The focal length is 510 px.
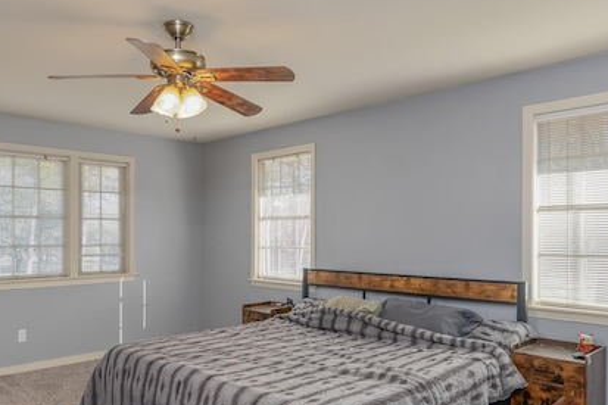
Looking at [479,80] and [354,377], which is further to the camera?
[479,80]

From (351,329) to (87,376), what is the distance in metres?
2.62

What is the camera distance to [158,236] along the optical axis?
5.94m

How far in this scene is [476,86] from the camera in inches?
163

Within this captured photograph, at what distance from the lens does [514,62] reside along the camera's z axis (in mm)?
3722

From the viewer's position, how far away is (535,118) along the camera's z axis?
3851 millimetres

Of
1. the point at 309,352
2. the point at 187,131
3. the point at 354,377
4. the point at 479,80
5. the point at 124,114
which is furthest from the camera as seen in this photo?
the point at 187,131

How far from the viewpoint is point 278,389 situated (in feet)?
8.07

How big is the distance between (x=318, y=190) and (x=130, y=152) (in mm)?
2258

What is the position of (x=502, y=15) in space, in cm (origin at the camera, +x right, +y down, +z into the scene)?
(105, -99, 296)

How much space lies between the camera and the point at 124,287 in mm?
5551

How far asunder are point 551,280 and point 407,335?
3.57 ft

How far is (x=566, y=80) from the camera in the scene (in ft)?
12.3

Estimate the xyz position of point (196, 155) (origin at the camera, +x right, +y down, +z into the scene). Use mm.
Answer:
(-1387, -596, 6429)

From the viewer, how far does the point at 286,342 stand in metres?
3.59

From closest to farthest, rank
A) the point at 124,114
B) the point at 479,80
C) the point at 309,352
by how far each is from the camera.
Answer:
the point at 309,352 < the point at 479,80 < the point at 124,114

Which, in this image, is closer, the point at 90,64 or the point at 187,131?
the point at 90,64

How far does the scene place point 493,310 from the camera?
155 inches

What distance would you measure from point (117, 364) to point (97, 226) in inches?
105

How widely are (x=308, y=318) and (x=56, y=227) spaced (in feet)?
9.42

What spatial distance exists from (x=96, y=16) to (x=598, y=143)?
3.24 metres

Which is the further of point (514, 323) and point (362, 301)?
point (362, 301)

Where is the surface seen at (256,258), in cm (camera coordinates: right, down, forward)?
(-55, 65, 575)
